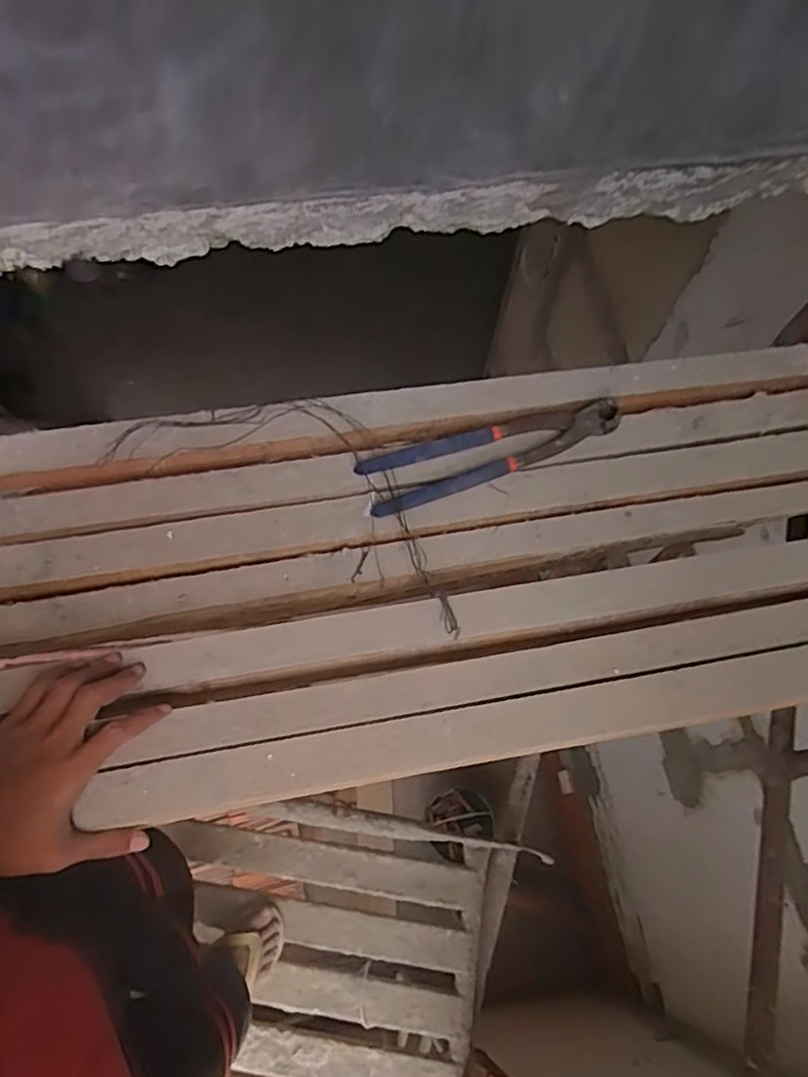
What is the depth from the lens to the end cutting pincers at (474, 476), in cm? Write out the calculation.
Edge pixels: (373, 495), (620, 411)
Real size parallel to the image plane: about 22.0 cm
Size in the image = sqrt((620 - 373)^2 + (495 - 411)^2) = 261 px
Focal length: about 660 px
Distance from the camera = focal length * real size / size in the image = 660 * 22.0 / 261 = 55.6 cm
